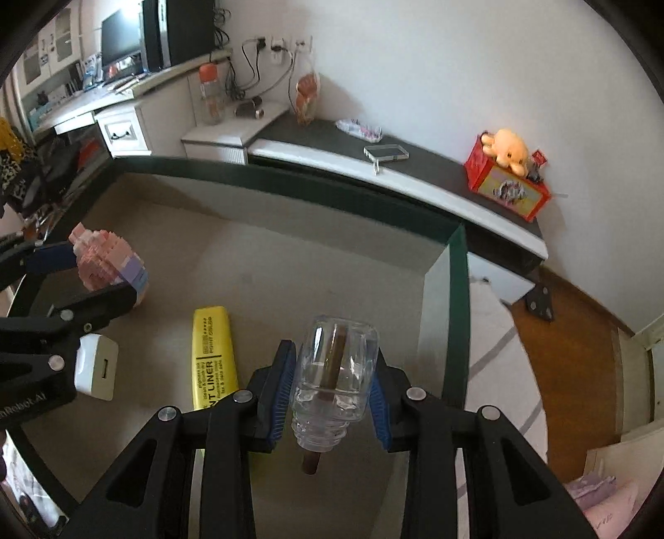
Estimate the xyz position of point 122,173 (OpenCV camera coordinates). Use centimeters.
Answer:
(-17.5, -9.5, 15.1)

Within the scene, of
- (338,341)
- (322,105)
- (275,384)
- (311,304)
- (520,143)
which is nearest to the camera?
(275,384)

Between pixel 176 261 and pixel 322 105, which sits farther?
pixel 322 105

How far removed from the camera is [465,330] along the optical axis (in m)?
0.10

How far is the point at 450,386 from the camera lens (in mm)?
94

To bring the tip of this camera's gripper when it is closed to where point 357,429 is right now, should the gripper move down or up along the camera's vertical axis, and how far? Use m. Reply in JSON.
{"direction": "down", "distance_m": 0.041}

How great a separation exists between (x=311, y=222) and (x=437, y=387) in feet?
0.40

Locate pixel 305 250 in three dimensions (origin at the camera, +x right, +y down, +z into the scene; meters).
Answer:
(-0.015, -0.023, 0.173)

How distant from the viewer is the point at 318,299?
0.515 ft

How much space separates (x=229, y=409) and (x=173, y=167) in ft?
0.55

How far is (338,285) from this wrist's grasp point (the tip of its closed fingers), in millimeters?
49

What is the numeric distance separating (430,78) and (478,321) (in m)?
0.95

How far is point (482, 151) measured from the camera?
0.70 metres

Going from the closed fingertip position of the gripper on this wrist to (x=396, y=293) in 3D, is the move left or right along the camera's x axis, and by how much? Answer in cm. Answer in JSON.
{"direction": "right", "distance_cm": 4.5}

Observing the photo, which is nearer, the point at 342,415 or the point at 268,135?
the point at 342,415

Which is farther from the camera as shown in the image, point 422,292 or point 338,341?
point 422,292

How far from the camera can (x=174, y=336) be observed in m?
0.13

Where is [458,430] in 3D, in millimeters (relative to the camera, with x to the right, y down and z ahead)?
(40, 45, 61)

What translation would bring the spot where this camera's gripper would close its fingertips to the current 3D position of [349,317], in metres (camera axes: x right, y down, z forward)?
(0.013, -0.016, 0.024)

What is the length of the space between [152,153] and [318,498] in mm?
986

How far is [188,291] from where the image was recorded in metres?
0.15

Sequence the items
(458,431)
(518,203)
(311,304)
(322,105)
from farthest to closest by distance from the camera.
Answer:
(322,105), (518,203), (311,304), (458,431)

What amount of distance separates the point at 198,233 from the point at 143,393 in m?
0.12

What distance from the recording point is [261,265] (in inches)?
6.48

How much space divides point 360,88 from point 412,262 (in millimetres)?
951

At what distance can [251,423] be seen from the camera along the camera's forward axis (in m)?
0.07

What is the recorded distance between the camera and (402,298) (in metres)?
0.16
